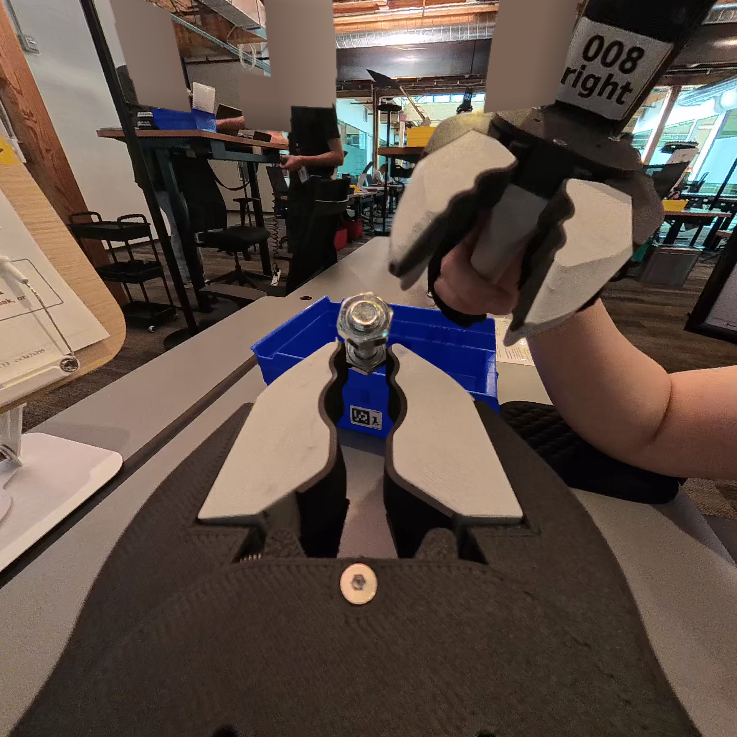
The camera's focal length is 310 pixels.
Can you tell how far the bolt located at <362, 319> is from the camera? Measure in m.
I'd say 0.098 metres.
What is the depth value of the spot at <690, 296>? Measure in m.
3.117 metres from the camera.
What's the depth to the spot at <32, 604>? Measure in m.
Estimated at 0.231 metres.
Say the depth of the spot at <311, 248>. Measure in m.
I'd say 1.169 metres.
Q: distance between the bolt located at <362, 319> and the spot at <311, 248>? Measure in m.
I get 1.177 metres.
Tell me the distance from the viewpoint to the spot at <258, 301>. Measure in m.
0.797 metres.
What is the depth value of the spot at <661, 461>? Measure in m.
It's about 0.307 metres away.
